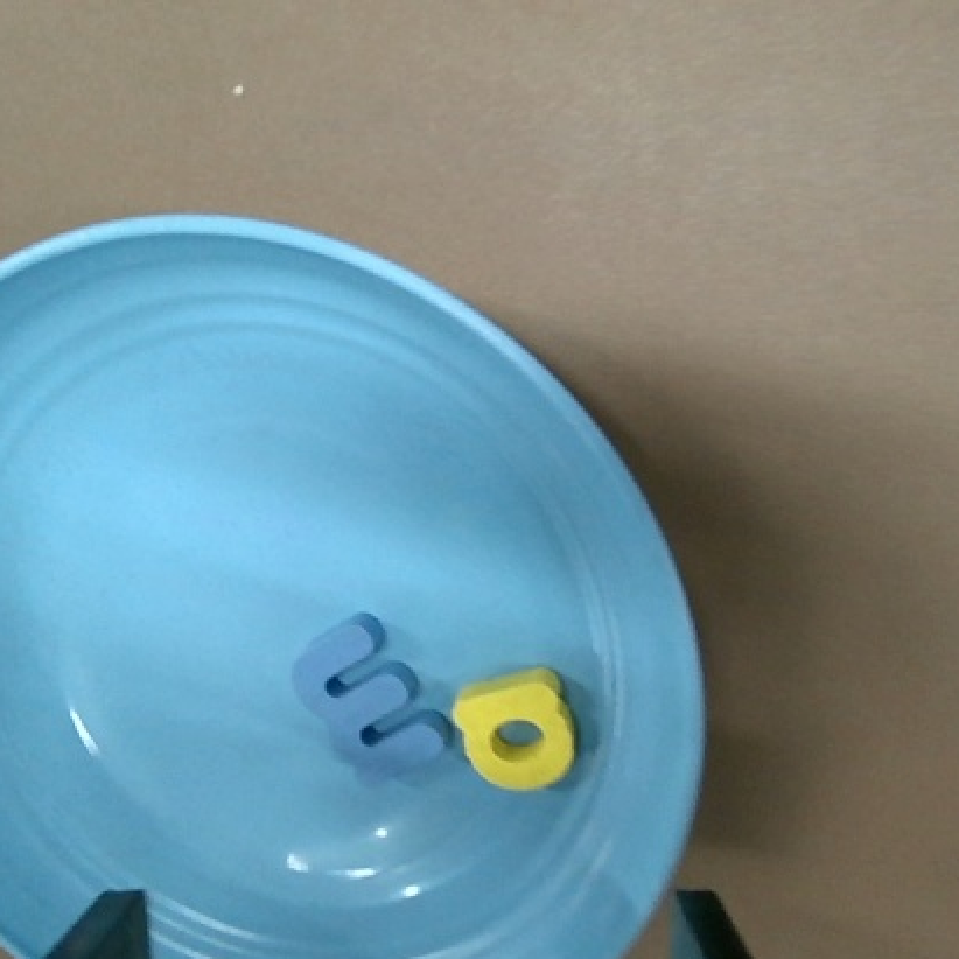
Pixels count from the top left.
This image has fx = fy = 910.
Which way and how far, horizontally and vertically, to line the fingers up with the blue plate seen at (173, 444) (centimeters)? Don't use digits.
Answer: Left by six centimetres / up by nine centimetres
What's the remaining forward stroke to the blue plate (centimeters)? Don't use digits.
Answer: Four centimetres
